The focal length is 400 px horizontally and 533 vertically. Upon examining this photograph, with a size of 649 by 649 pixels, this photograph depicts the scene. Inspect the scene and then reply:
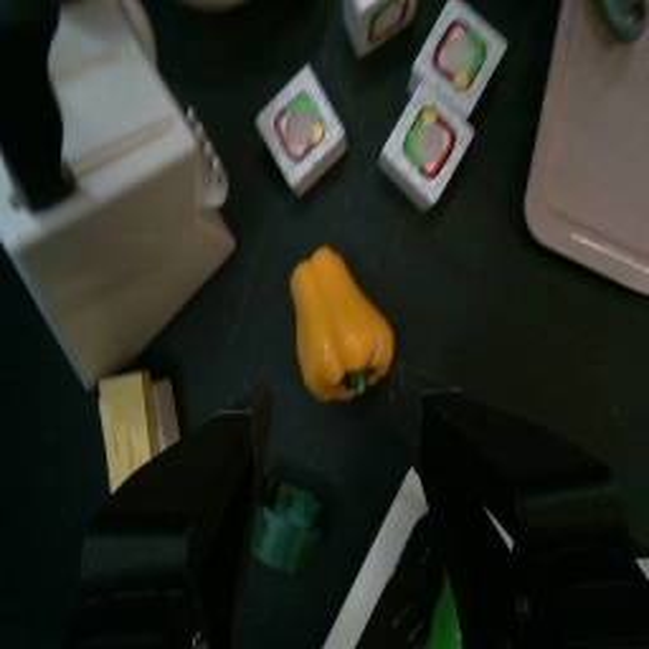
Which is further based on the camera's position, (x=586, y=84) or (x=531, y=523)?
(x=586, y=84)

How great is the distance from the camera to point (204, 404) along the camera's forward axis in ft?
0.808

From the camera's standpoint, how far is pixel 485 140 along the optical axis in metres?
0.228

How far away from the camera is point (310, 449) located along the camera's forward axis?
0.243 metres

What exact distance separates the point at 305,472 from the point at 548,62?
0.229 m

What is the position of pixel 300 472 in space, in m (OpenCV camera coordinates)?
(-0.016, 0.066, 0.244)

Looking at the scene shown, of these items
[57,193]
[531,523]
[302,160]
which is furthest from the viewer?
[302,160]

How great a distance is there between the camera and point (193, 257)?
7.92 inches

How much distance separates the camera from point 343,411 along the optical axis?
0.789 ft

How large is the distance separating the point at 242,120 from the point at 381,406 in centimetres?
15.4

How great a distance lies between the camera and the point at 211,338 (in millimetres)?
245

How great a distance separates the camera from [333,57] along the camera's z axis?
234 millimetres

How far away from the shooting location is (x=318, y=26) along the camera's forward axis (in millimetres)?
234

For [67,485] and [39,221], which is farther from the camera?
[67,485]

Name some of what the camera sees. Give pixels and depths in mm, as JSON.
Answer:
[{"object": "white knife block", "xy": [107, 211], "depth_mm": 135}, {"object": "squash", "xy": [338, 323], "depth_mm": 198}]

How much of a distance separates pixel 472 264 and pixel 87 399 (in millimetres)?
245

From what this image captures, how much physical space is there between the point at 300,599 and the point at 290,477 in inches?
2.28

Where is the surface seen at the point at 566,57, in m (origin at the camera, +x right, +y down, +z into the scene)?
(0.134, -0.113, 0.219)
